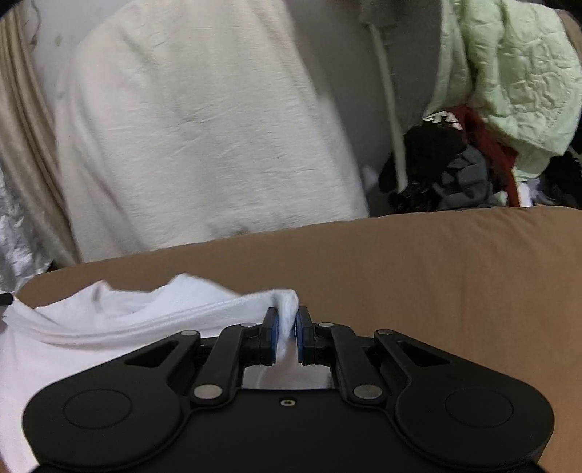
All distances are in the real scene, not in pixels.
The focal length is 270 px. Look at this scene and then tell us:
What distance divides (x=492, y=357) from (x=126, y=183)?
622 millimetres

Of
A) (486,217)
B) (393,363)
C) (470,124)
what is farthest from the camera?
(470,124)

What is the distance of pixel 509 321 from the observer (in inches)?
6.44

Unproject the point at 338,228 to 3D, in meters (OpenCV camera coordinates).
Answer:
(0.063, -0.032, 0.325)

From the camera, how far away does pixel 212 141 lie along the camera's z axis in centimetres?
46.1

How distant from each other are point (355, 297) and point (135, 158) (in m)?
0.488

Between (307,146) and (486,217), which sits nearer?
(486,217)

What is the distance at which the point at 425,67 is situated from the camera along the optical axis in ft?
1.228

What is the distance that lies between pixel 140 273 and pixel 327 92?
19.56 inches

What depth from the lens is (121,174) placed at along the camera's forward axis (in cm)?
47.3

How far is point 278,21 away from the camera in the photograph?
346mm

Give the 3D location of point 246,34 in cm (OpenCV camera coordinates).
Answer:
(-6.9, -38.1, 35.7)

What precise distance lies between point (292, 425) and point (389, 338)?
0.168 ft

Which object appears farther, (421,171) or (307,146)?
(421,171)

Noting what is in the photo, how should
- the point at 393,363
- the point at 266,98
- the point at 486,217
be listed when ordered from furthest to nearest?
the point at 266,98, the point at 486,217, the point at 393,363

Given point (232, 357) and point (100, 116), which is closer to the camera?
point (232, 357)

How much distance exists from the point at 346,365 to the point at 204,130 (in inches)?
19.36

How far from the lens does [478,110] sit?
1.584ft

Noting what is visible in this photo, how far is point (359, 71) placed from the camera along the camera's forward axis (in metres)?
0.495

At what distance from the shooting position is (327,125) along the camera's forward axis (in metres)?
0.488

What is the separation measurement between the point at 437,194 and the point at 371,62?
0.344 meters

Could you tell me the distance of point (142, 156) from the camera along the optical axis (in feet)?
1.530

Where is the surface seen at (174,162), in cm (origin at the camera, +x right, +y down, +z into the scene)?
(-21.7, -17.9, 48.1)
